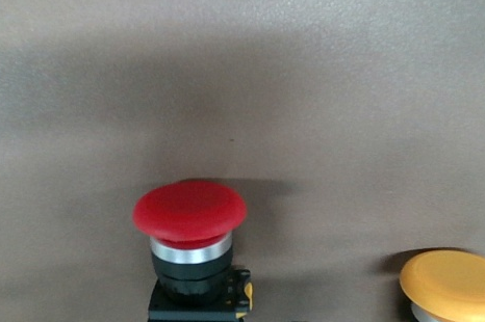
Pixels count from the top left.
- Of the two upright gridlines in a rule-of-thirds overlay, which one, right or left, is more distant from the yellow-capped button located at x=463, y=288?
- Left
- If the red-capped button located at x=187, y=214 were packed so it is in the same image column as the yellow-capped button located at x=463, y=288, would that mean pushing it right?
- Yes
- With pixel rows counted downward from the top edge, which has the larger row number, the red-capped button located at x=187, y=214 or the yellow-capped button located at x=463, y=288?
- The yellow-capped button
